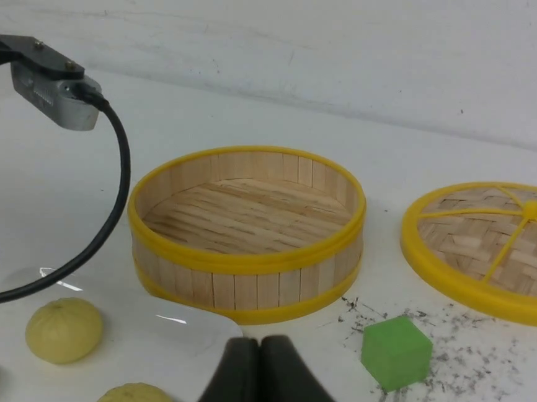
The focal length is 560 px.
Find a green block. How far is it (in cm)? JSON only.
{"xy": [398, 347], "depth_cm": 39.3}
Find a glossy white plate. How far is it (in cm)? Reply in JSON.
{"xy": [164, 342], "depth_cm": 44.5}
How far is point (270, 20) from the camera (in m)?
0.895
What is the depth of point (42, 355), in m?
0.416
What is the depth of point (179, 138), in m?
0.834
